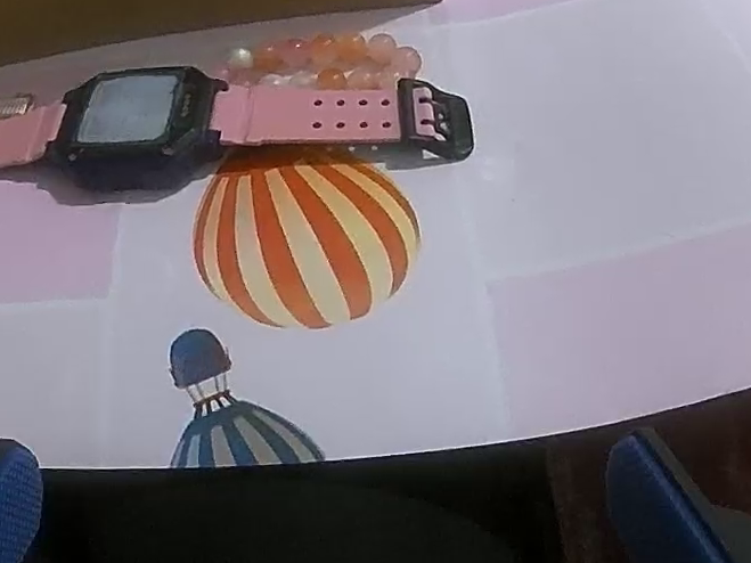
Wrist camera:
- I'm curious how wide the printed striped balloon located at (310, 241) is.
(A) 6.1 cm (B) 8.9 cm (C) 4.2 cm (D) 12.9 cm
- (A)
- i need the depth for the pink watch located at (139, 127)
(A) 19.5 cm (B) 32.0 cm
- (A)
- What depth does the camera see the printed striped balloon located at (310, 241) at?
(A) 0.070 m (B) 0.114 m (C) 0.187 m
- (C)
